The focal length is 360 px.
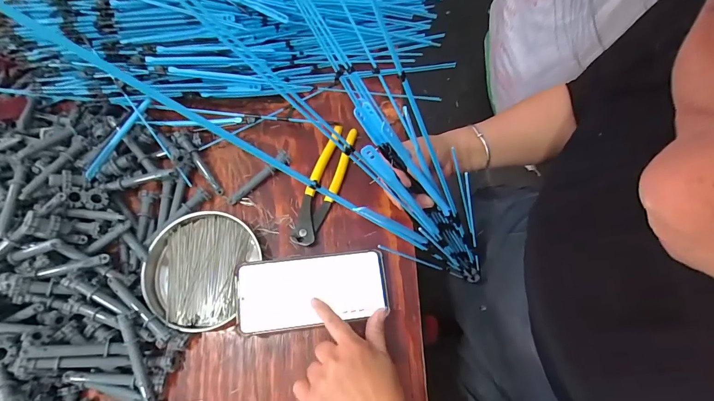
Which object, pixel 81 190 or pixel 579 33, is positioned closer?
pixel 81 190

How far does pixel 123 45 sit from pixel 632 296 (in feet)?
1.886

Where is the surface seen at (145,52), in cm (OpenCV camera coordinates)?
(-26.4, -18.5, 45.3)

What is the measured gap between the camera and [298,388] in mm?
335

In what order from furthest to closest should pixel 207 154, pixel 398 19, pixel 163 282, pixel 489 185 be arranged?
pixel 489 185
pixel 398 19
pixel 207 154
pixel 163 282

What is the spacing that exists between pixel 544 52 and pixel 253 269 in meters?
0.943

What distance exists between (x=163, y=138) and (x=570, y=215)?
0.466 metres

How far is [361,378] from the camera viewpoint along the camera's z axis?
0.318 metres

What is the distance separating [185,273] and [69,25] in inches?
13.19

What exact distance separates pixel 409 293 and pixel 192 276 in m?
0.252

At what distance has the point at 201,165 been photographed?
17.94 inches

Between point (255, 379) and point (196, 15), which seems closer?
point (255, 379)

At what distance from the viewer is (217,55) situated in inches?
18.35

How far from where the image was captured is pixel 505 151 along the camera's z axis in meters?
0.450

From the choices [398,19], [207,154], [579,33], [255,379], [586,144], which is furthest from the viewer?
[579,33]

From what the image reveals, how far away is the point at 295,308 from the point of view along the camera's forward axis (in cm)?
39.4

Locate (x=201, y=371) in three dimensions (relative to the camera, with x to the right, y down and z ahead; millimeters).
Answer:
(-170, 187, 395)

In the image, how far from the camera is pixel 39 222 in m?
0.376

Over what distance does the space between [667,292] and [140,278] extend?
47.8cm

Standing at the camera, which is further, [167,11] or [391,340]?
[167,11]

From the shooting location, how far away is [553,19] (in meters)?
0.886

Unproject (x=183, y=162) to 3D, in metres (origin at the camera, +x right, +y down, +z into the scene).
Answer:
(-0.215, -0.048, 0.448)

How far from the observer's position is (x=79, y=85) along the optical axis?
443 millimetres
